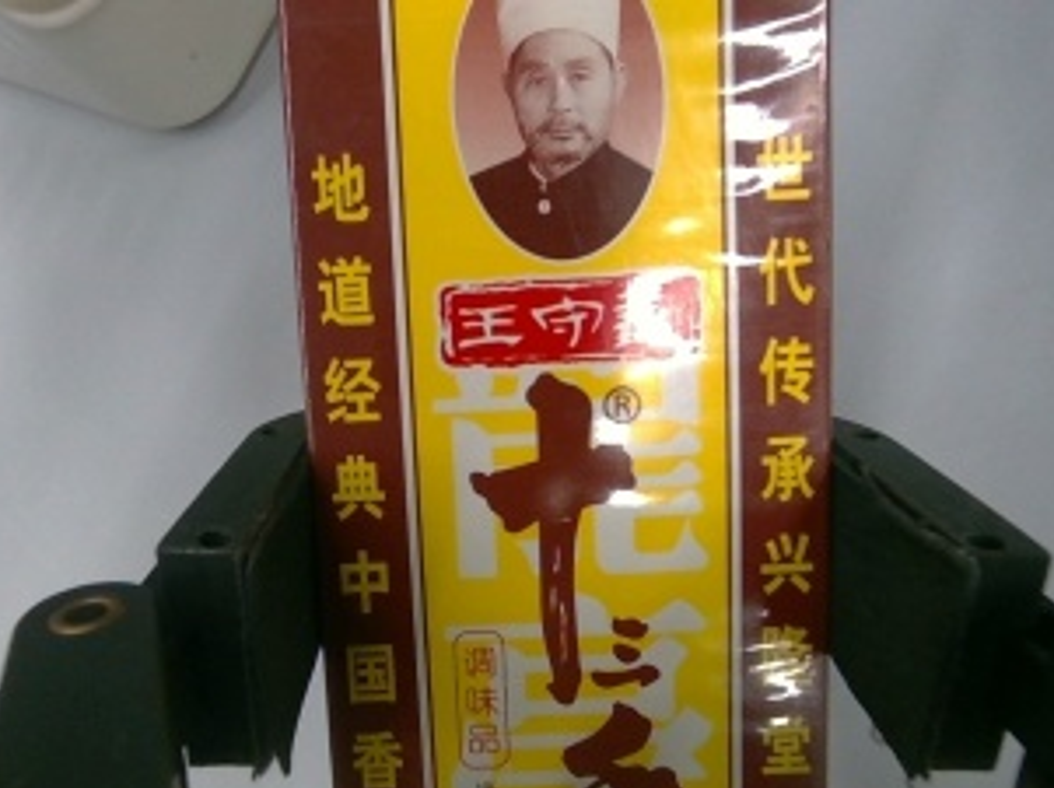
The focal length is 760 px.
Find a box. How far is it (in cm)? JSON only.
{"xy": [565, 281], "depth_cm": 7.5}
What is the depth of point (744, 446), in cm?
7.6
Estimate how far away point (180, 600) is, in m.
0.062
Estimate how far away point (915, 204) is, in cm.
14.7
